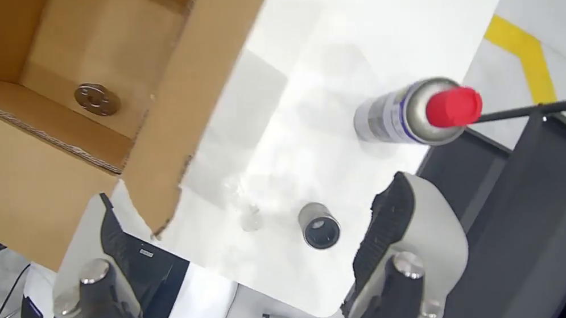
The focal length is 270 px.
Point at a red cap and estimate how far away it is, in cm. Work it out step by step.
Position in the image: (455, 107)
Opposite edges: (454, 87), (454, 126)
Size in pixels = 126 - 87 = 39 px
True size ~ 3.3 cm
Distance from the camera = focal length * true size / size in pixels = 270 * 3.3 / 39 = 22.8 cm
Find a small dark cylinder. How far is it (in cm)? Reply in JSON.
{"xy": [319, 227], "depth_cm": 37.2}
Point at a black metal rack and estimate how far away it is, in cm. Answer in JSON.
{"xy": [542, 209], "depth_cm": 59.9}
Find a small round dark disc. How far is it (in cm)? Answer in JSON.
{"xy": [96, 99], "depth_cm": 39.8}
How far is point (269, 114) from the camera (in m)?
0.421
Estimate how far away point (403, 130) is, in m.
0.265
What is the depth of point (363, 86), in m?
0.403
